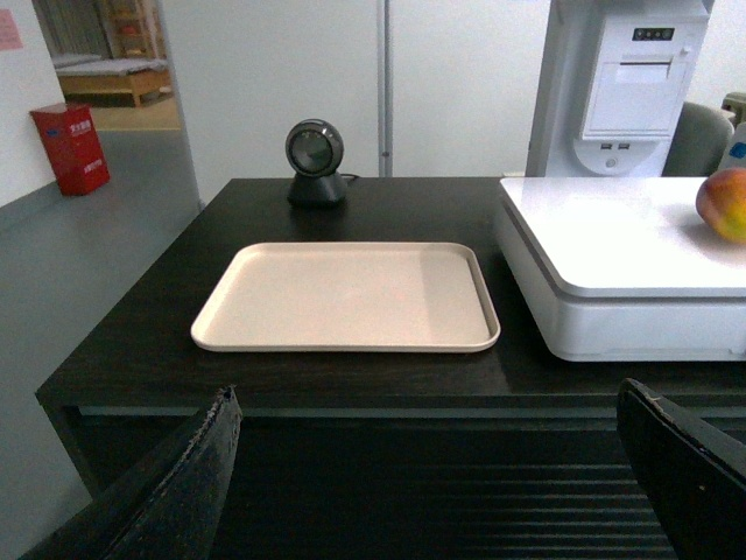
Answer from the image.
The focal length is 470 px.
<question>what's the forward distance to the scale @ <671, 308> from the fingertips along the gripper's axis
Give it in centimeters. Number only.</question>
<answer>24</answer>
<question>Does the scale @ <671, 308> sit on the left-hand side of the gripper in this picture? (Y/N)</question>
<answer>N</answer>
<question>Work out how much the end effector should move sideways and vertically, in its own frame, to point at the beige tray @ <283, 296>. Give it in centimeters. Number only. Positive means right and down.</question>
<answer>[-12, 20]</answer>
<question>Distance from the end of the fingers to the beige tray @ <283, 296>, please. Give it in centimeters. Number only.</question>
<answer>44</answer>
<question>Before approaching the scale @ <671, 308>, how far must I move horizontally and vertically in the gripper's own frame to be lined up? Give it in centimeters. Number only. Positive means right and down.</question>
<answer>[22, 13]</answer>
